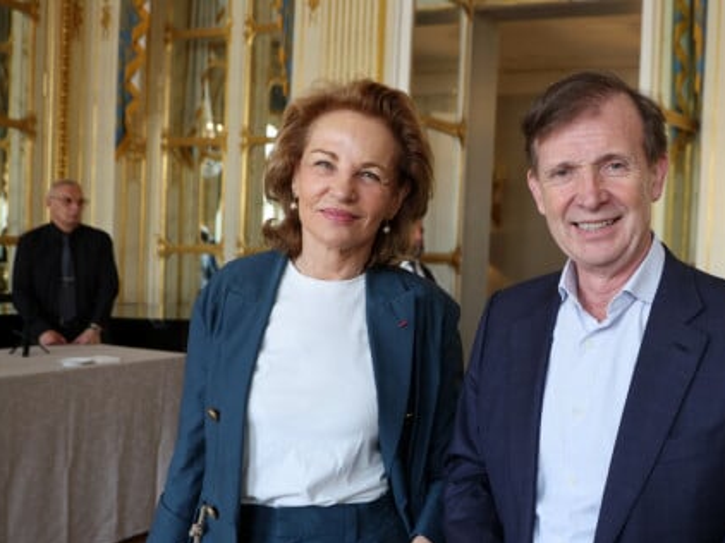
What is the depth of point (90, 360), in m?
4.982
